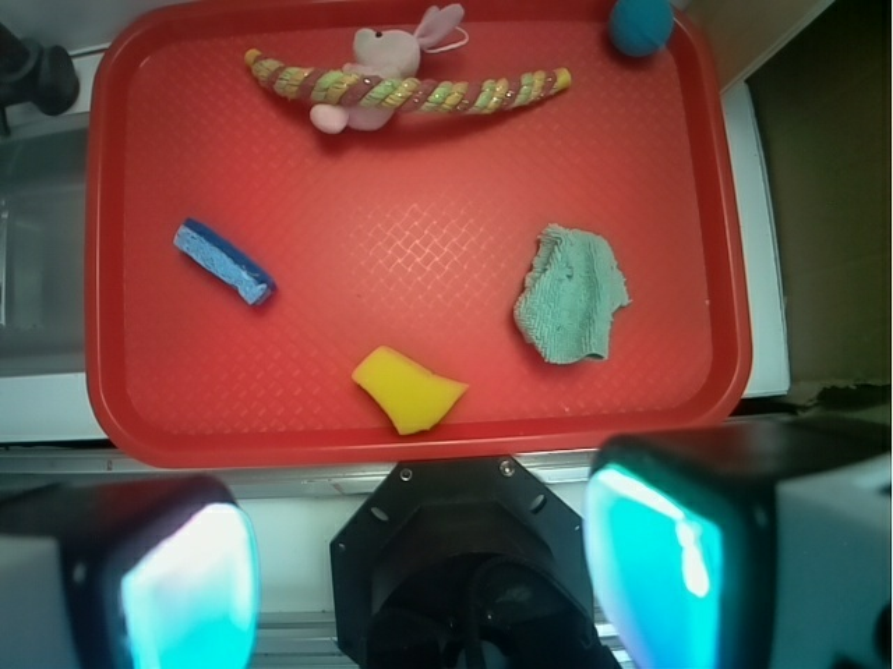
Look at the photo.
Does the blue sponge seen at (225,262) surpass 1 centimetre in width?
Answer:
Yes
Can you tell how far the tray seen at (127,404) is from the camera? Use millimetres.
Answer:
Roughly 273 millimetres.
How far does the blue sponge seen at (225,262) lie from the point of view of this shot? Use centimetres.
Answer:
Maybe 26.7 centimetres.
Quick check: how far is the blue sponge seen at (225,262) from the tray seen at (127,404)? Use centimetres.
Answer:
Approximately 10.7 centimetres.
